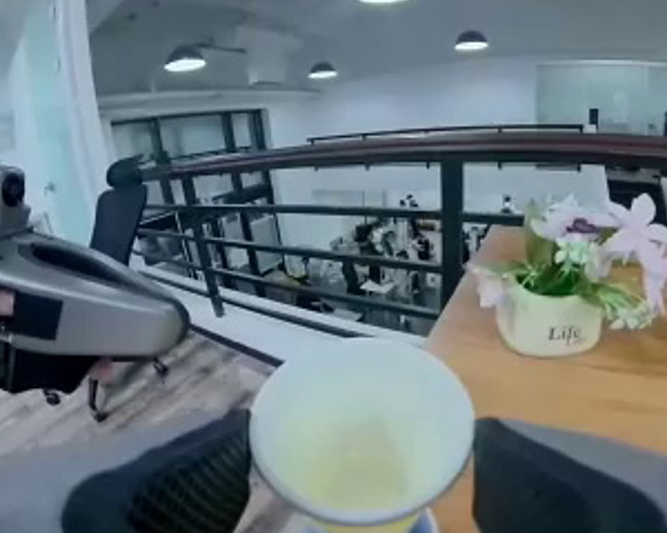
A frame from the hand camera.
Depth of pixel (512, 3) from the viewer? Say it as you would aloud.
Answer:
three hundred seventy-six centimetres
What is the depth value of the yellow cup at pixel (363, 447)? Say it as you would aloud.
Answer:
nine centimetres
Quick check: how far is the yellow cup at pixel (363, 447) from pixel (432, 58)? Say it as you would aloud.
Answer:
six hundred twenty-nine centimetres
